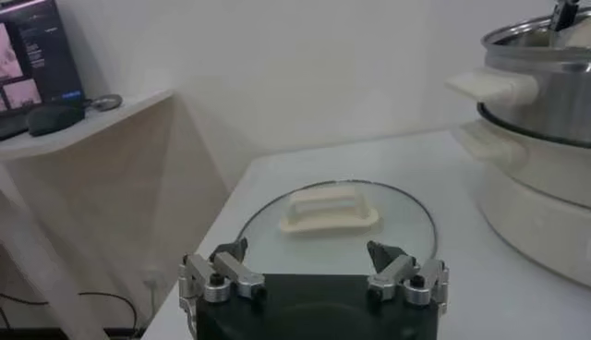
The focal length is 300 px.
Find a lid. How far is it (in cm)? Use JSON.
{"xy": [320, 251], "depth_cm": 41.0}
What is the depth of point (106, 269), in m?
1.102
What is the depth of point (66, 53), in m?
0.701
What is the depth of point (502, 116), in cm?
29.6
